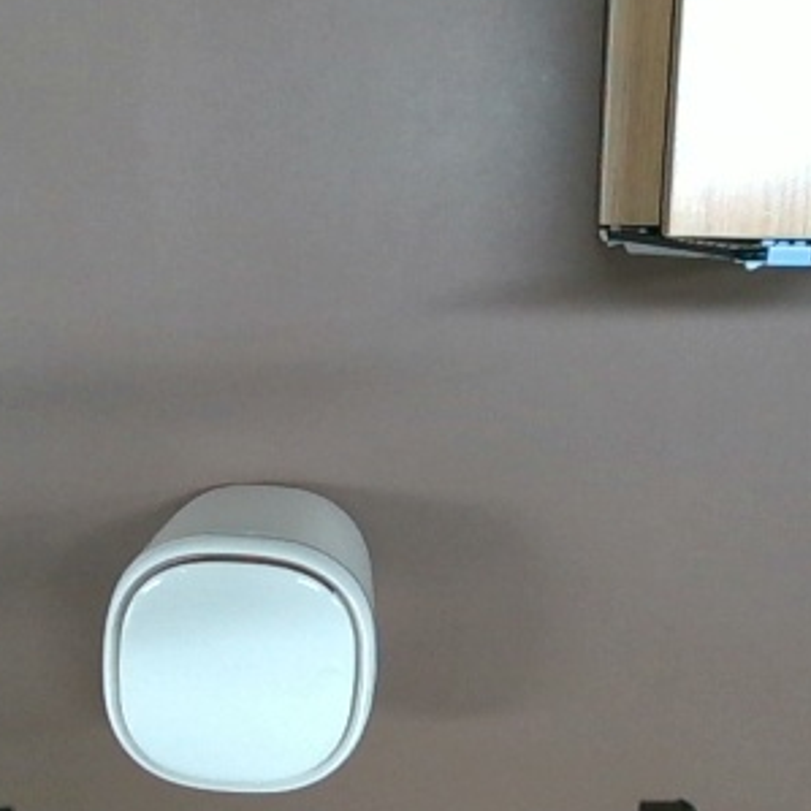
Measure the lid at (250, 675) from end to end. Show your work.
Real span ≈ 12.8 cm
Edge pixels: (107, 675), (367, 675)
Span in the image = 367 - 107 = 260 px
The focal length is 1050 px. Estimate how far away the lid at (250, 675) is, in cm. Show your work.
Depth = focal length · real span / span in the image = 1050 · 12.8 / 260 = 51.7 cm
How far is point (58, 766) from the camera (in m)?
0.668
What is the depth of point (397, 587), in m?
0.645
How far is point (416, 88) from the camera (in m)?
0.583
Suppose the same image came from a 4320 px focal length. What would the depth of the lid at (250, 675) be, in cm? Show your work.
Depth = focal length · real span / span in the image = 4320 · 12.8 / 260 = 212.7 cm
